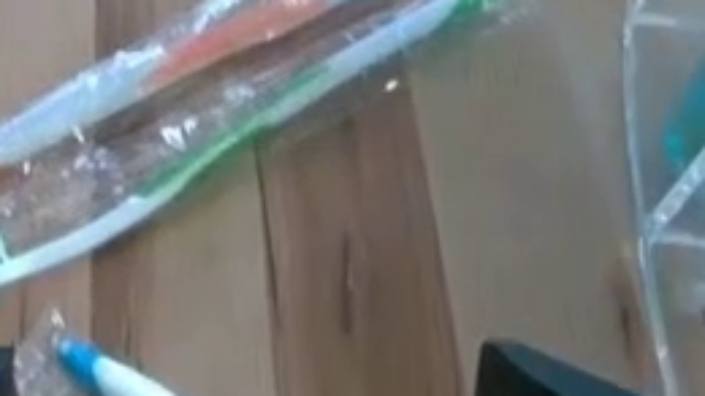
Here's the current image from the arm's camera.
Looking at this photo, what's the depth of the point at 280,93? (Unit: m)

0.241

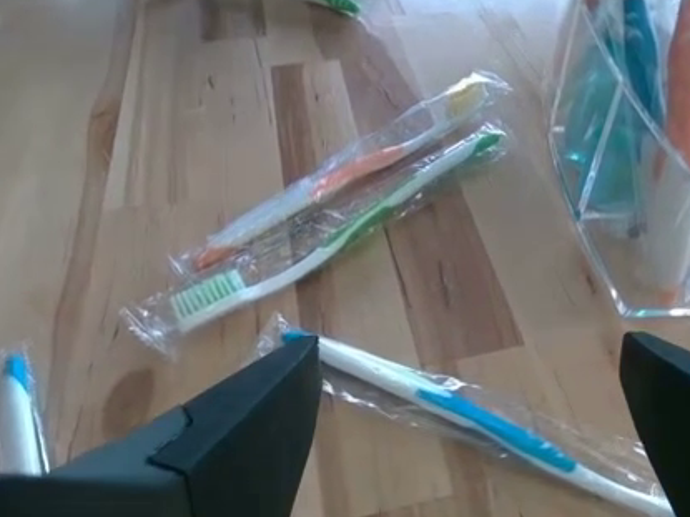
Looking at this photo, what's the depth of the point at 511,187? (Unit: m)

0.271

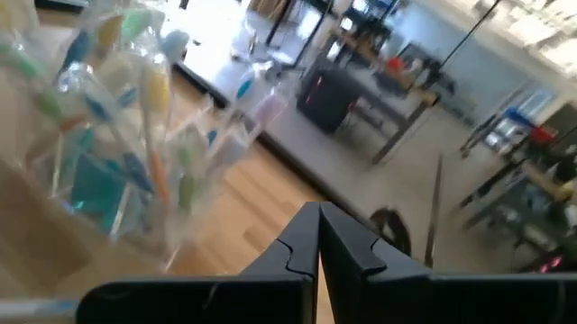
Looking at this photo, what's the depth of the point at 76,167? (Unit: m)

0.243

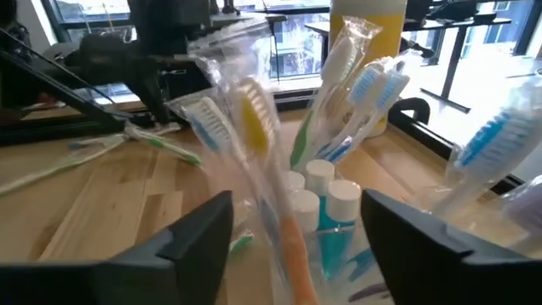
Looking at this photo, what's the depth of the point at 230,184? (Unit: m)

0.362

